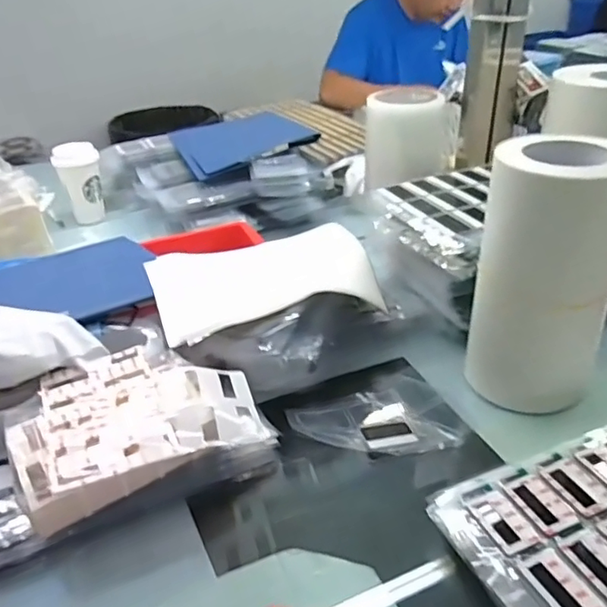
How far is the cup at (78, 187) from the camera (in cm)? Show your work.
Endpoints: (73, 142), (81, 225)
Actual size ≈ 16.9 cm
Size in pixels = sqrt((81 - 73)^2 + (225 - 142)^2) = 83 px
Focal length ≈ 560 px
Depth = focal length * actual size / size in pixels = 560 * 16.9 / 83 = 114.0 cm
